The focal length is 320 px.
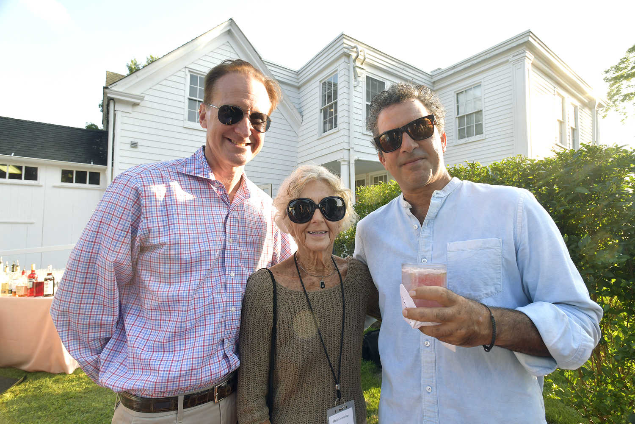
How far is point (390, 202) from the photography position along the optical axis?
2.01 meters

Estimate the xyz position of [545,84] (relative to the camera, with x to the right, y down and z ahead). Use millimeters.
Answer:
(7414, -4159, 10430)

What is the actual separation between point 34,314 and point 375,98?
570 cm

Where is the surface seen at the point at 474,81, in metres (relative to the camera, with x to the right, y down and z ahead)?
(5.19, -4.31, 10.57)

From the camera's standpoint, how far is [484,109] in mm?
10266

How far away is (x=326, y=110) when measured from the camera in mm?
10547

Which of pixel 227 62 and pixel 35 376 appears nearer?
pixel 227 62

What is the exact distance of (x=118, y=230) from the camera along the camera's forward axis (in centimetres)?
163

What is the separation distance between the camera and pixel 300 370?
5.64ft

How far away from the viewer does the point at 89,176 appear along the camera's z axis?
9555mm

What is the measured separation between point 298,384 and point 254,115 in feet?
5.27

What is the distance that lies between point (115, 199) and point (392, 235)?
1.48m

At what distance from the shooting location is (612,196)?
2363mm

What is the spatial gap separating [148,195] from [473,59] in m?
11.6

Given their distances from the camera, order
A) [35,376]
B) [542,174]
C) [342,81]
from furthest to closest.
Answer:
1. [342,81]
2. [35,376]
3. [542,174]

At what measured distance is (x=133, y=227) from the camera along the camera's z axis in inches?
66.8

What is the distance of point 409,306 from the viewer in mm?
1200

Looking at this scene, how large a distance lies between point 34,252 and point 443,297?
8.46 meters

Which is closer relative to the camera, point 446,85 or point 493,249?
point 493,249

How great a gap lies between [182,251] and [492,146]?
418 inches

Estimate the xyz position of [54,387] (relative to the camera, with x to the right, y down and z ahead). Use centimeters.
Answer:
(-358, 238, 436)

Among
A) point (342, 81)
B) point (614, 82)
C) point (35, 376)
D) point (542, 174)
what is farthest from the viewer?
point (614, 82)

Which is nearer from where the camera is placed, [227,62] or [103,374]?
[103,374]
